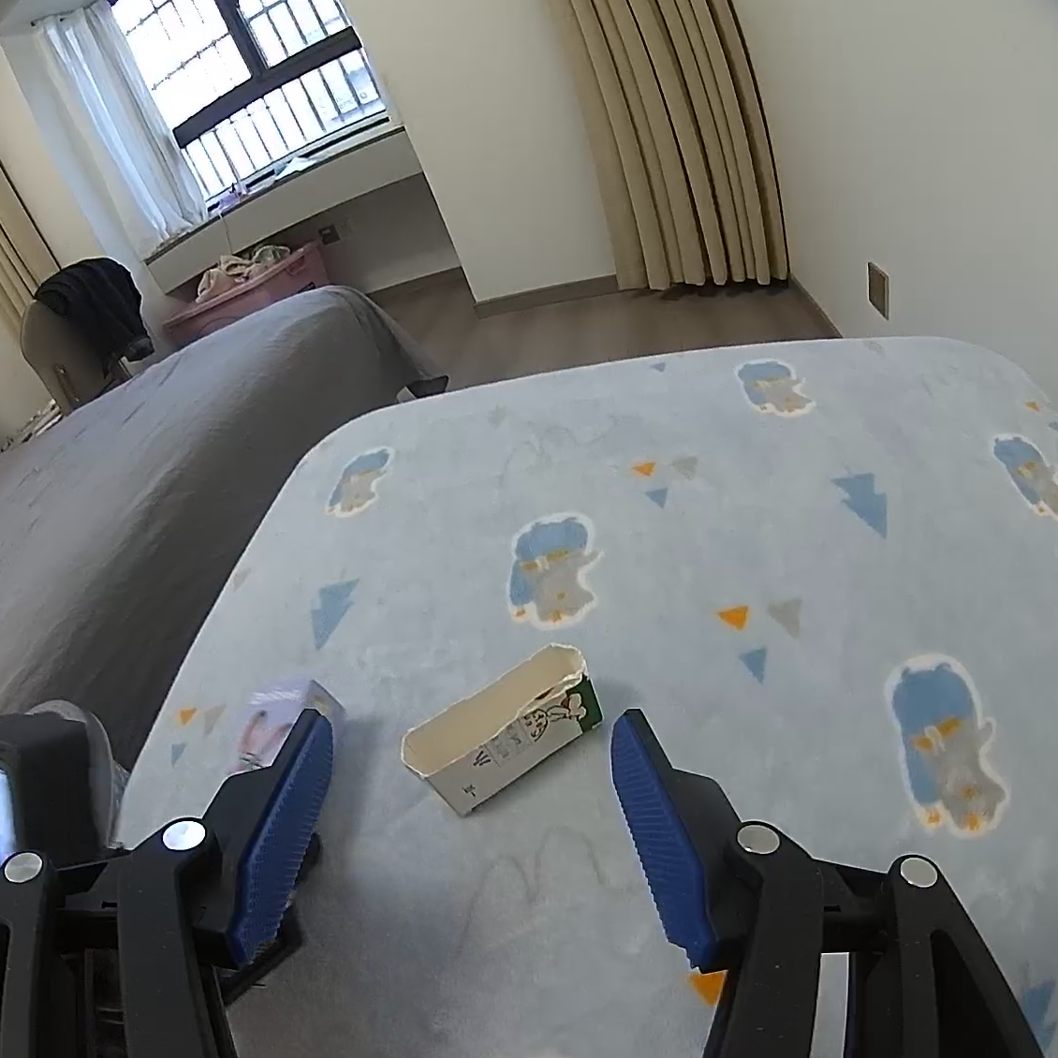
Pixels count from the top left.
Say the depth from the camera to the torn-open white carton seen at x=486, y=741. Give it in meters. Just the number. 0.229
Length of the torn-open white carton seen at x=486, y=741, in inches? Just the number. 3.1
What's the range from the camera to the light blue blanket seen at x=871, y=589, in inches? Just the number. 9.7
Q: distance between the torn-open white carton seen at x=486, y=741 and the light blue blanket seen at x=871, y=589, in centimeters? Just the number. 21.0
